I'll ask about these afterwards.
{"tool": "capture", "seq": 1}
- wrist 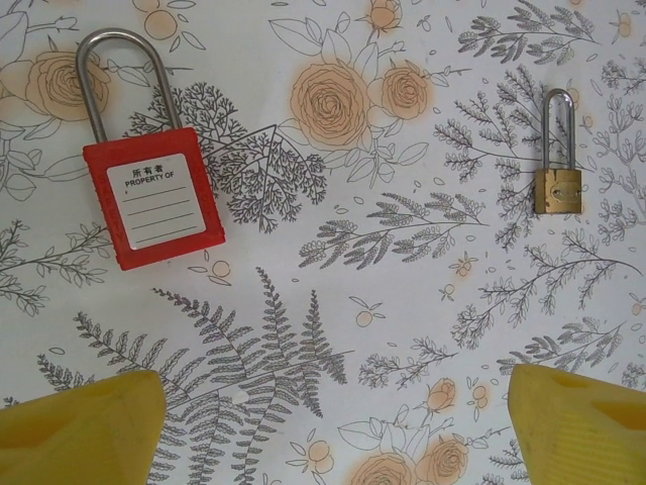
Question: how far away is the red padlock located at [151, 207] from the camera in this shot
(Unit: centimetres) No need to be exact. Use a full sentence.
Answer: Along the camera's viewing axis, the red padlock located at [151, 207] is 14 cm out.

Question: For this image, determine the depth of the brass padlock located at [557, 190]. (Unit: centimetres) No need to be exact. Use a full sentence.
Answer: From where the picture was taken, the brass padlock located at [557, 190] is about 22 cm away.

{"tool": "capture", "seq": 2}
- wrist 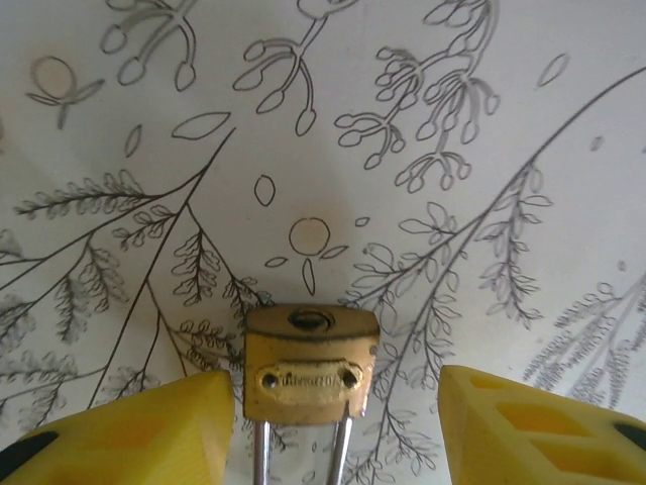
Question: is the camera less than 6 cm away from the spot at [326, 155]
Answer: nope

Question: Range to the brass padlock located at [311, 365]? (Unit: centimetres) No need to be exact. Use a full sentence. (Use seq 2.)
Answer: The camera's distance to the brass padlock located at [311, 365] comes out to 8 cm.

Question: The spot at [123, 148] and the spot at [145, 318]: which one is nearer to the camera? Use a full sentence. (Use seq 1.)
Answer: Between the spot at [123, 148] and the spot at [145, 318], the lens is nearest to the spot at [123, 148].

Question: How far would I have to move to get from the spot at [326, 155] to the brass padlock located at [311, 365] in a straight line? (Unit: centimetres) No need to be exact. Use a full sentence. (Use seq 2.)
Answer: The real-world distance between the spot at [326, 155] and the brass padlock located at [311, 365] is approximately 4 cm.

